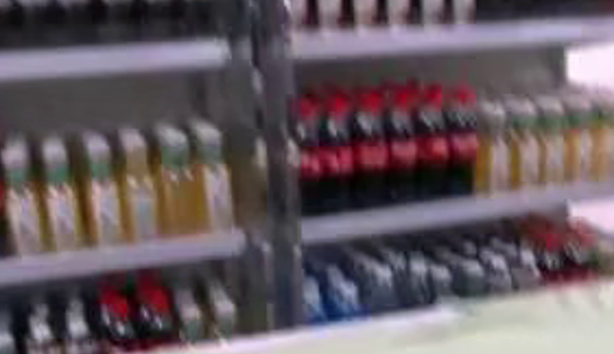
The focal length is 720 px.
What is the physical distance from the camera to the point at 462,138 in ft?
3.786

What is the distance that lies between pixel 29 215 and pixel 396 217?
1.735ft

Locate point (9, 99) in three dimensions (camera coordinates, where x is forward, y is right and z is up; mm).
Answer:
(1208, -501, 130)

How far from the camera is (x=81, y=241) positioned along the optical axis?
0.977 meters

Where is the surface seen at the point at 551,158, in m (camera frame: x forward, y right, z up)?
(1.213, 0.398, 0.028)

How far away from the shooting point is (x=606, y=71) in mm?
1909

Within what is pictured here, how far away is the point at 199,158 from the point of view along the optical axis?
1.041 metres

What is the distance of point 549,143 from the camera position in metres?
1.206

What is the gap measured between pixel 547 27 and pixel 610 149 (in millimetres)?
239

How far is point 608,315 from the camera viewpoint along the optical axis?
1.983 ft

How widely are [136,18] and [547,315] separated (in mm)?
684

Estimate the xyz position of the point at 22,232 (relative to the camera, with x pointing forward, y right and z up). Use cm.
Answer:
(95.0, -38.4, -7.4)

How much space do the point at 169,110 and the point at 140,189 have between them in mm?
310

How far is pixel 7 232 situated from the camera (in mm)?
952

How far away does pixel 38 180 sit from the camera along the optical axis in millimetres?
984

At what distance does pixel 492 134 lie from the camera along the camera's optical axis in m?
1.171
